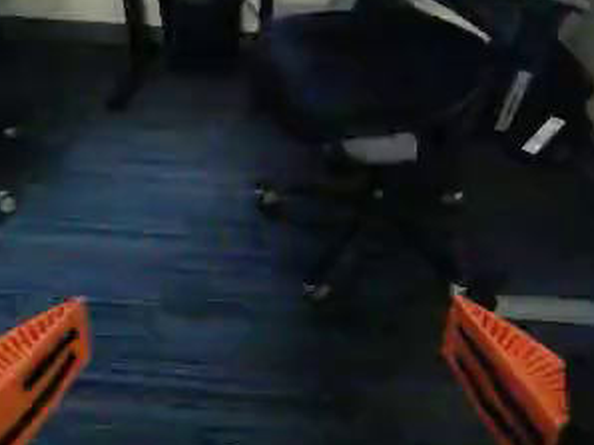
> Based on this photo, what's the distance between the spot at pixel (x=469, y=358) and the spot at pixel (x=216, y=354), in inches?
38 in
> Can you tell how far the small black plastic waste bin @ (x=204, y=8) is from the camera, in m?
1.80 m
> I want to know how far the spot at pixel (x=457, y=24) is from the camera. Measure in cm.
113 cm
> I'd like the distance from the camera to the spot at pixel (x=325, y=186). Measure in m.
1.50 m
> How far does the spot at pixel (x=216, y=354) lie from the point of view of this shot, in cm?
107 cm
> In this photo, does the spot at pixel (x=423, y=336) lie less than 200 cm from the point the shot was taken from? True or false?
true
